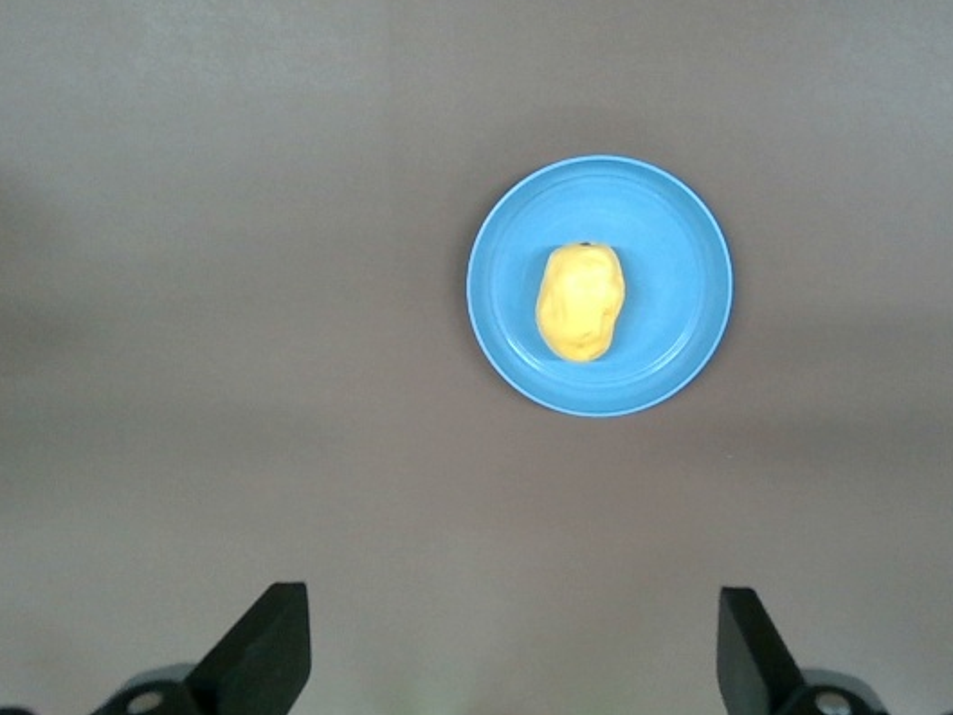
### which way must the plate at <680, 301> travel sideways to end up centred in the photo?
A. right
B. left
B

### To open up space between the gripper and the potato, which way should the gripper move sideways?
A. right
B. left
B

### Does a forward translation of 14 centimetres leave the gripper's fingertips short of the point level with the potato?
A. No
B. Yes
B

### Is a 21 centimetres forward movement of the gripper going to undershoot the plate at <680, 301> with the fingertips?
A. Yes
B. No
A

